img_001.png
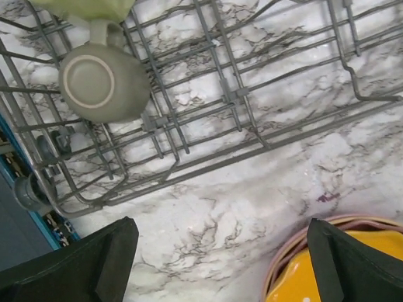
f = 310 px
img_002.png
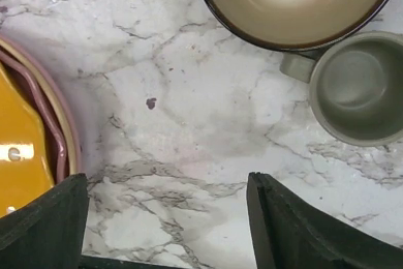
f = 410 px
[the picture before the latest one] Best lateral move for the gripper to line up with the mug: left.
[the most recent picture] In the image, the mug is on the right.
